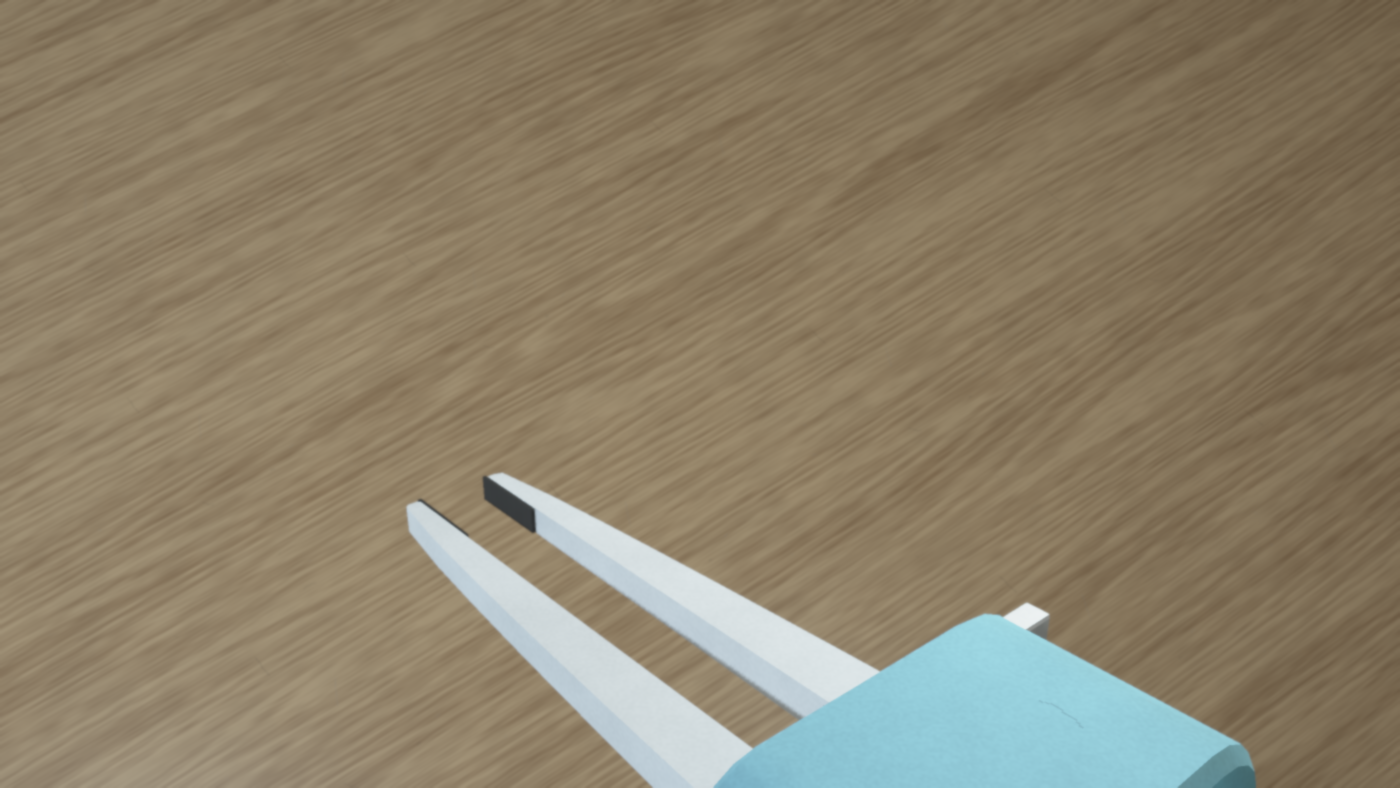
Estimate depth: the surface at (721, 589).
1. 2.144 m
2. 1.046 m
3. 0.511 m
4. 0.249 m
4.

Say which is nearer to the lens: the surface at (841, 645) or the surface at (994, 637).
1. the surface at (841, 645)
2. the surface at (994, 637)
2.

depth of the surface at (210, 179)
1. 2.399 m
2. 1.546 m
2.

